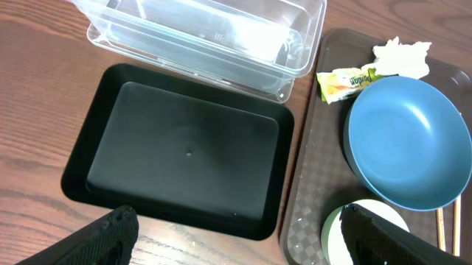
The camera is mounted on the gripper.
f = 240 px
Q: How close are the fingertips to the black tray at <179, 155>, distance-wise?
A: About 26.1 cm from the black tray at <179, 155>.
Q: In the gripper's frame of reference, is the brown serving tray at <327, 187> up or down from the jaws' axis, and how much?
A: Go 16.2 cm down.
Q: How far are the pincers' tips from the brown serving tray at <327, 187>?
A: It measures 30.4 cm.
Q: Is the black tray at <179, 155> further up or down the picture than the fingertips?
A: In the picture, the black tray at <179, 155> appears further up.
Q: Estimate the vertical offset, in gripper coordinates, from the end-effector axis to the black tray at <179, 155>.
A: Move the gripper 10.8 cm down.
